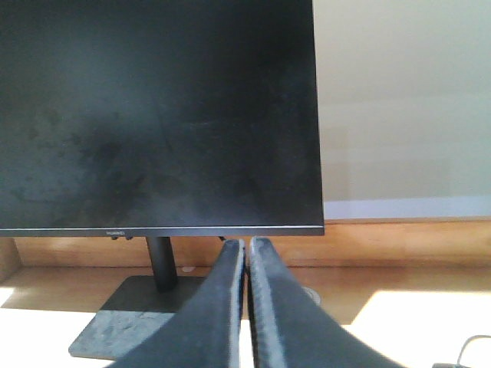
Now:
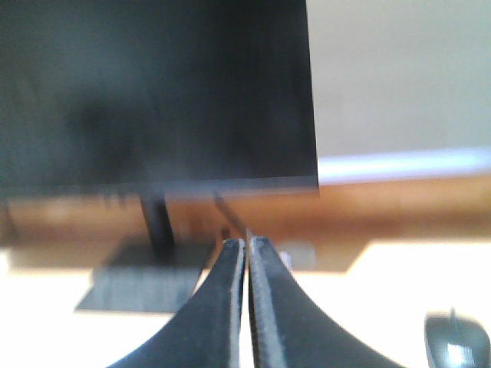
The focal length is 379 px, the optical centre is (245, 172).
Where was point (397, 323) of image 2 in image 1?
out of view
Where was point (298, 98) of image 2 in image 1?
[306, 144]
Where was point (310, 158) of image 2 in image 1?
[316, 202]
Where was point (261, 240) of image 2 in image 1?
on the gripper
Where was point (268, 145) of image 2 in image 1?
[276, 188]
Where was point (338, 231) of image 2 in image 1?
[344, 274]
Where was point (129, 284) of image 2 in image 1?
[131, 324]
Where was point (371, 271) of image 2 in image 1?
[378, 317]
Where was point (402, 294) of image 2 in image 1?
[410, 342]
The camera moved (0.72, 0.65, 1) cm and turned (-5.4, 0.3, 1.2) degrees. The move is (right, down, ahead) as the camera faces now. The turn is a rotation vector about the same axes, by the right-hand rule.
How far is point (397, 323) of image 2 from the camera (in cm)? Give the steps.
Same point in image 1: out of view, so can't triangulate
Depth ≈ 44.1 cm
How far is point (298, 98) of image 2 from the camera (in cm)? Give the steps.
Same point in image 1: (306, 144)
Lens distortion: small
Without the rotation = (306, 144) rotated by (5.4, -0.3, -1.2) degrees = (304, 106)
Parallax in y = 106 - 98 = 8 px, too small to triangulate
Depth ≈ 39.7 cm
